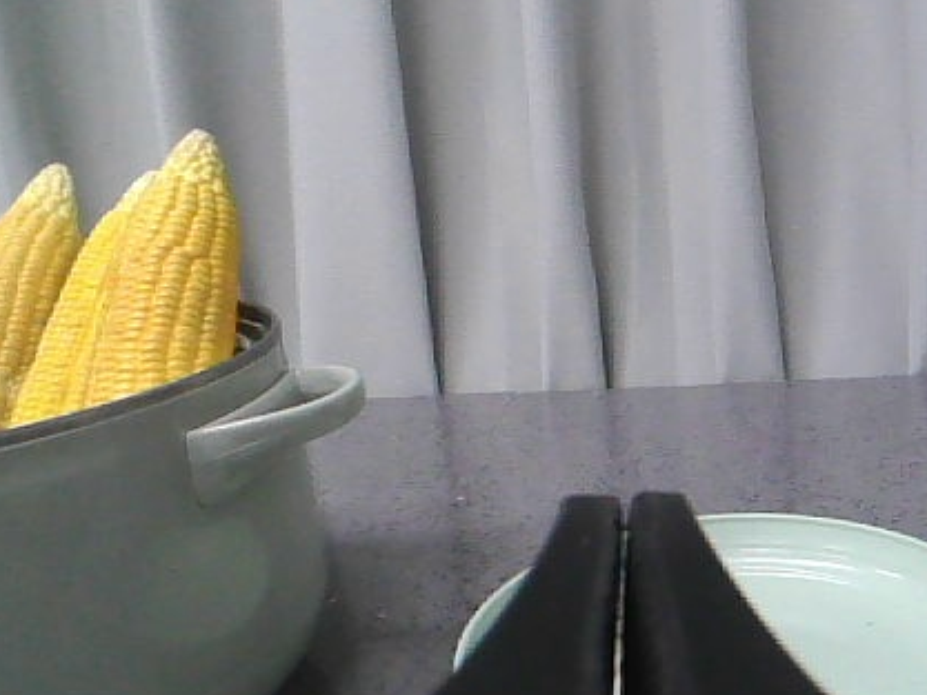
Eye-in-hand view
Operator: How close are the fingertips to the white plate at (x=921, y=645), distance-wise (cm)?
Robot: 31.2cm in a straight line.
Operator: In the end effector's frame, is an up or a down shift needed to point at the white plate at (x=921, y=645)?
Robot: Move down.
